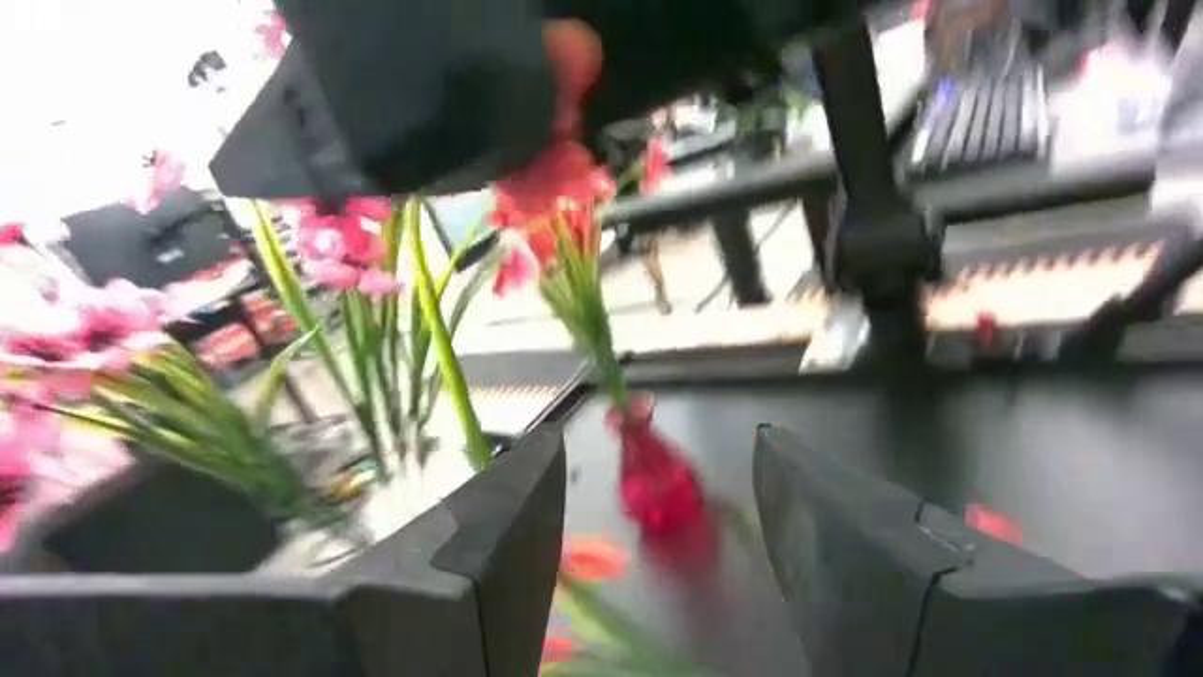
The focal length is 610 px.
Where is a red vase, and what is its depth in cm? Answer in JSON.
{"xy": [658, 478], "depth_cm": 46.7}
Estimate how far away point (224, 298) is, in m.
2.880
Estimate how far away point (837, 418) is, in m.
0.527
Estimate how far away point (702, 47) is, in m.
0.138
